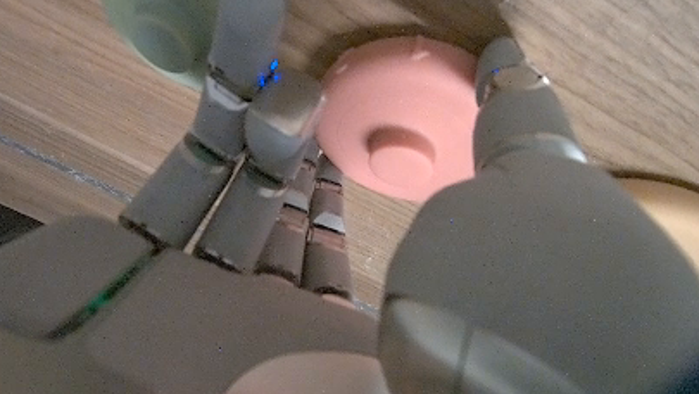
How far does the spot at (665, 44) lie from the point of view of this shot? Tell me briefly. Roughly 123 mm from the viewpoint.
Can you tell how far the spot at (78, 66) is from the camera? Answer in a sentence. The spot at (78, 66) sits about 200 mm away.
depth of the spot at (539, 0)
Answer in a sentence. The camera is 121 mm from the spot at (539, 0).
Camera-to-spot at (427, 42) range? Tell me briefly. Roughly 130 mm.
